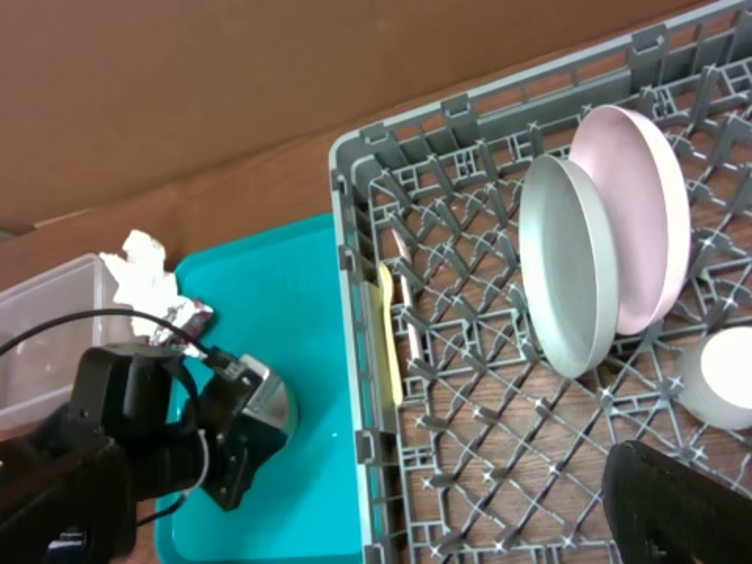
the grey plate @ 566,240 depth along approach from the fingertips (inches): 13.4
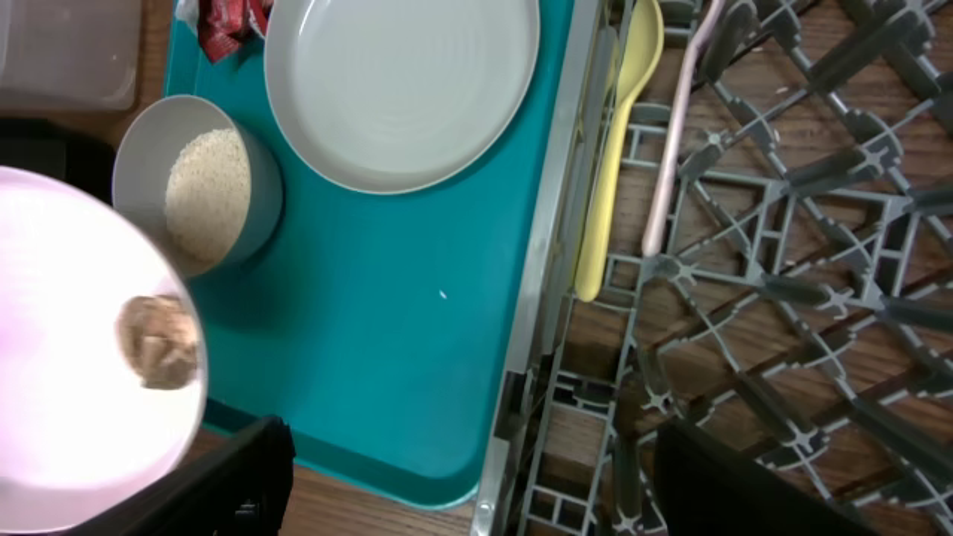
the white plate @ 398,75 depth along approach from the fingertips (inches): 10.5
